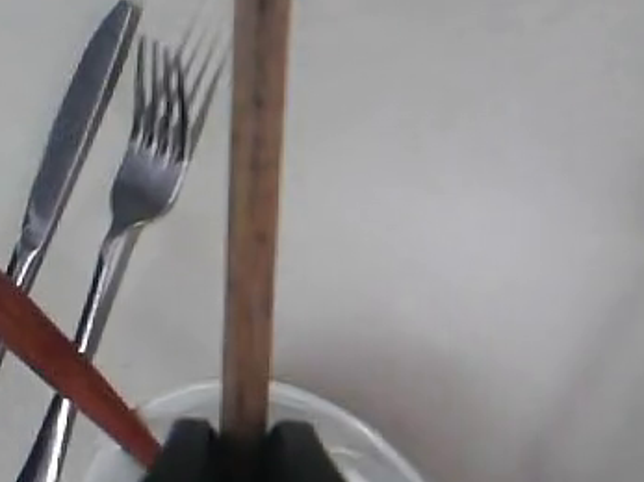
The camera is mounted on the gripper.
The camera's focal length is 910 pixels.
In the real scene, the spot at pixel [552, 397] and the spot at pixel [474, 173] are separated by 7.0 cm, point to point.
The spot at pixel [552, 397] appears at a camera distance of 27.5 cm.
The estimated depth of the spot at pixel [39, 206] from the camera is 34.1 cm.
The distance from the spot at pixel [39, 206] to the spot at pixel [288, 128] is 10.5 cm.
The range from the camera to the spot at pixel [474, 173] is 28.3 cm.
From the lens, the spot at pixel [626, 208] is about 26.8 cm away.
